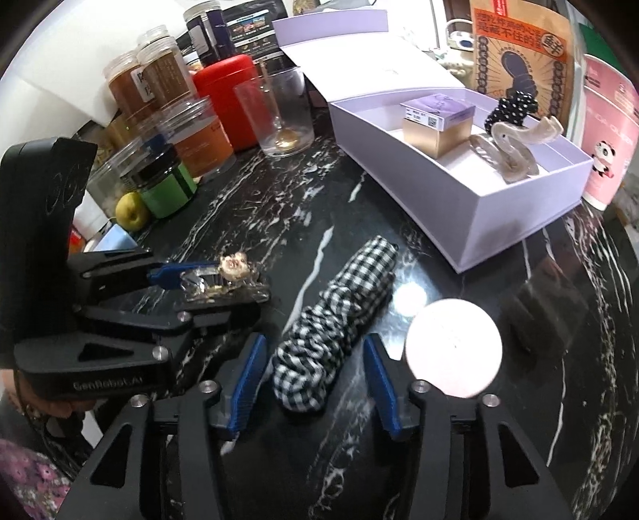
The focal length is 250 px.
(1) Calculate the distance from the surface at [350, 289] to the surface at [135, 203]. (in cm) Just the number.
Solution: 30.0
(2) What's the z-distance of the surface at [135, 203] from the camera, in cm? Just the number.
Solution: 24.9
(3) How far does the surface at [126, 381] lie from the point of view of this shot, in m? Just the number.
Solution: 0.067
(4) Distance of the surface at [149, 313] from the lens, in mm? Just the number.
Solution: 181
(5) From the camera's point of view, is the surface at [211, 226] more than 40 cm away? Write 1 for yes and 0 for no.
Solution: 0
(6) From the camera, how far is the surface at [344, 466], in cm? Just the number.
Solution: 9.1
